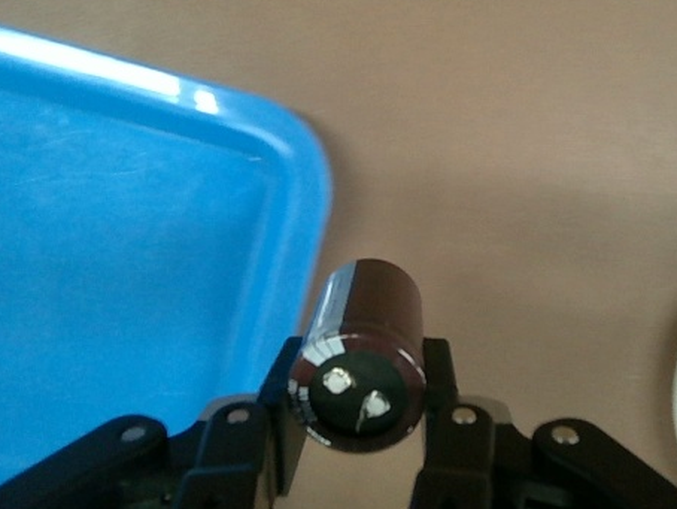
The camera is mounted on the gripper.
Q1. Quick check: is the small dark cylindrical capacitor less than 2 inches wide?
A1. Yes

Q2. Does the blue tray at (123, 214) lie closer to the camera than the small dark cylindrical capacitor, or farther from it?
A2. farther

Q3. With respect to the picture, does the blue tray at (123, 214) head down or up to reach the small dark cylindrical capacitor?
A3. down

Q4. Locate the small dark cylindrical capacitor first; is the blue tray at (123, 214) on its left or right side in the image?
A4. left

